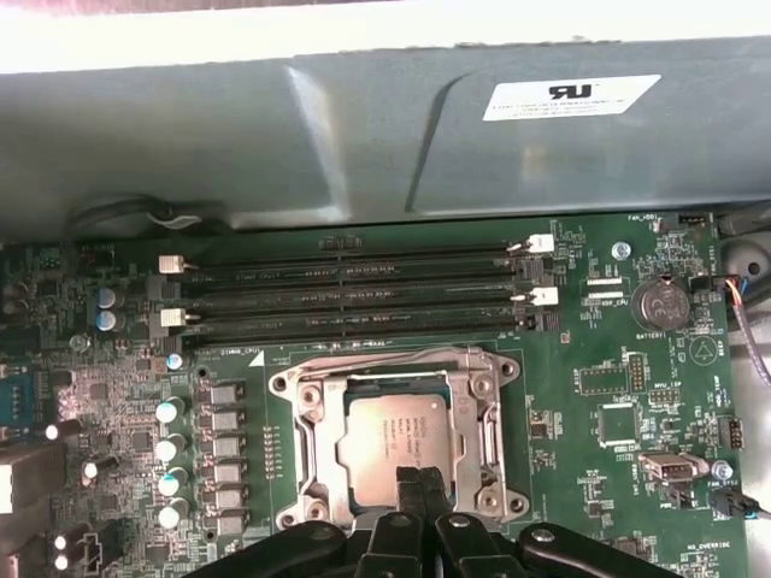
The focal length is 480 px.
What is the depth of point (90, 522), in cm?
19.2
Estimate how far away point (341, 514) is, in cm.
18.8
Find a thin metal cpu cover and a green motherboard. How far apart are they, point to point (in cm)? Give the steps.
Thin metal cpu cover: at (354, 452), depth ≈ 18.8 cm
Green motherboard: at (153, 342), depth ≈ 19.6 cm
Offset across the image ≈ 9.4 cm
Depth offset = 19.6 − 18.8 = 0.8 cm
Distance = √(offset across the image² + depth offset²) = √(9.4² + 0.8²) = 9.4 cm
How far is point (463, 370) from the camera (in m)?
0.192
